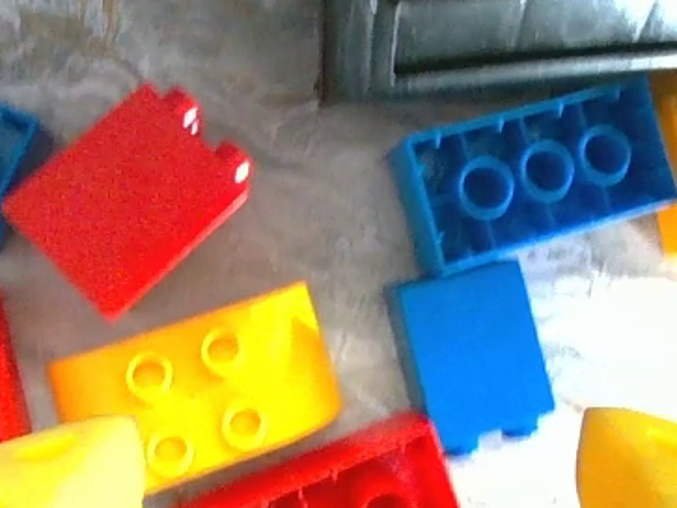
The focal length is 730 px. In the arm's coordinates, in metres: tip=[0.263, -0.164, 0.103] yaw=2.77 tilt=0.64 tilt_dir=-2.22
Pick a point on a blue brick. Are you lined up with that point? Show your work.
Blue brick: at (500, 183)
Where the gripper would land if lowered vertically: (293, 386)
Offset right in the image ≈ 0.048 m
Offset up in the image ≈ 0.045 m
Image right, in the arm's axes = (cos(yaw), sin(yaw)) = (cos(2.77), sin(2.77)) = (-0.932, 0.363)
Image up, in the arm's axes = (-sin(yaw), cos(yaw)) = (-0.363, -0.932)
Move = offset right × image right + offset up × image up = 0.048 × (-0.932, 0.363) + 0.045 × (-0.363, -0.932) = (-0.061, -0.025) m
New position = tip + move = (0.263, -0.164) + (-0.061, -0.025) = (0.202, -0.189) m
Length of the move = √((-0.061)² + (-0.025)²) = 0.066 m
Lined up (within 0.02 m)? 0.066 ≥ 0.02, so no
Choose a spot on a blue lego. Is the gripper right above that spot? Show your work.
Blue lego: at (469, 348)
Where the gripper would land if lowered vertically: (293, 386)
Offset right in the image ≈ 0.041 m
Offset up in the image ≈ 0.007 m
Image right, in the arm's axes = (cos(yaw), sin(yaw)) = (cos(2.77), sin(2.77)) = (-0.932, 0.363)
Image up, in the arm's axes = (-sin(yaw), cos(yaw)) = (-0.363, -0.932)
Move = offset right × image right + offset up × image up = 0.041 × (-0.932, 0.363) + 0.007 × (-0.363, -0.932) = (-0.041, 0.008) m
New position = tip + move = (0.263, -0.164) + (-0.041, 0.008) = (0.222, -0.156) m
Length of the move = √((-0.041)² + 0.008²) = 0.042 m
Lined up (within 0.02 m)? 0.042 ≥ 0.02, so no
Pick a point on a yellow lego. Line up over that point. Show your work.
Yellow lego: at (228, 385)
Where the gripper would land if lowered vertically: (293, 386)
Offset right in the image ≈ -0.014 m
Offset up in the image ≈ 0.001 m
Image right, in the arm's axes = (cos(yaw), sin(yaw)) = (cos(2.77), sin(2.77)) = (-0.932, 0.363)
Image up, in the arm's axes = (-sin(yaw), cos(yaw)) = (-0.363, -0.932)
Move = offset right × image right + offset up × image up = -0.014 × (-0.932, 0.363) + 0.001 × (-0.363, -0.932) = (0.013, -0.006) m
New position = tip + move = (0.263, -0.164) + (0.013, -0.006) = (0.276, -0.170) m
Length of the move = √(0.013² + (-0.006)²) = 0.014 m
Lined up to begin with (within 0.02 m)? 0.014 < 0.02, so yes
